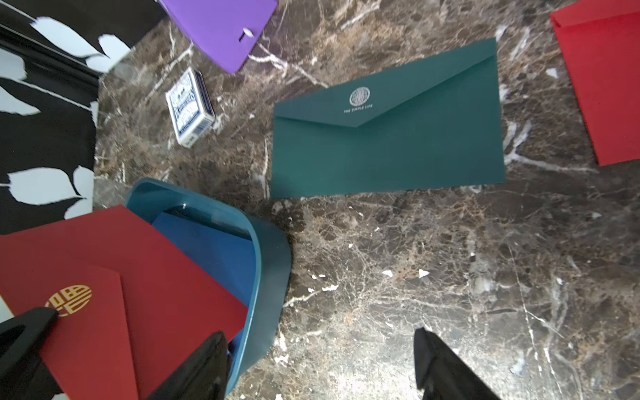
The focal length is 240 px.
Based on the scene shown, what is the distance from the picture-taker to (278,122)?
0.287m

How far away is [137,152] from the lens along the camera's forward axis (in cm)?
44.1

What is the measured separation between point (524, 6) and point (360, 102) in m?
0.137

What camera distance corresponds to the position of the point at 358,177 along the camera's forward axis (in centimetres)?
23.1

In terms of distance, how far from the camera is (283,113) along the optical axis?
0.283m

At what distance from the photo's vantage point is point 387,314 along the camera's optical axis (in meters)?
0.203

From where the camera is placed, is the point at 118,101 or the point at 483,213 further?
the point at 118,101

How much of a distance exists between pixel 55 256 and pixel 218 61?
0.854 ft

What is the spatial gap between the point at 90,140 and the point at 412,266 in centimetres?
76.2

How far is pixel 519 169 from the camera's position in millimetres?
173

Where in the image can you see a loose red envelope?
(612, 81)

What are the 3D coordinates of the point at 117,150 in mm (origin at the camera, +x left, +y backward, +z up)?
(412, -481, 94)

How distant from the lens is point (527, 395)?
15.5 cm

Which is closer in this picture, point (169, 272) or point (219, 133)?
point (169, 272)

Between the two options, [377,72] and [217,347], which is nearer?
[217,347]

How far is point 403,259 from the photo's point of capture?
0.202 meters

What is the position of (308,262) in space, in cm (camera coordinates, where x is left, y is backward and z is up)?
(1.2, -24.5, -6.2)

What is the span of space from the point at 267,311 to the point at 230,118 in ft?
0.804

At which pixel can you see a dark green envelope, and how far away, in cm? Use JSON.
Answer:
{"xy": [388, 146], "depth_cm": 22.1}
